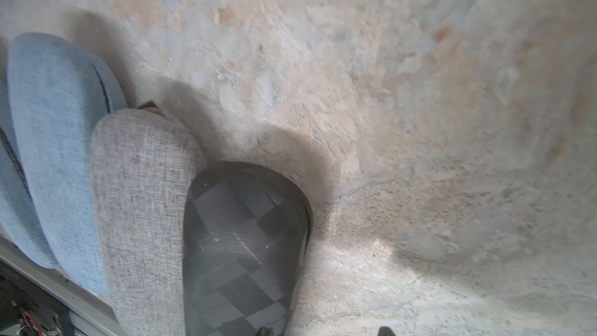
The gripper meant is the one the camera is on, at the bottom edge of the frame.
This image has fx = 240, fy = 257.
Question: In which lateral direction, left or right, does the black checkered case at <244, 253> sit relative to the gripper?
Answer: Left

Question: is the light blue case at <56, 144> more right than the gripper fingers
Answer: No

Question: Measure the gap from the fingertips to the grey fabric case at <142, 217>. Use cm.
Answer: 10.8 cm

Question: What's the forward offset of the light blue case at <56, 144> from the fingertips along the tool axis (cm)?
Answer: 7.0 cm

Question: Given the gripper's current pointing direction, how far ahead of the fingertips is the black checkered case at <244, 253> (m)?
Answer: 0.021 m

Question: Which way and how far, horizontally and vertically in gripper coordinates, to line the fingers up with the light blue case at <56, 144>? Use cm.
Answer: 15.4 cm left, then 5.5 cm up

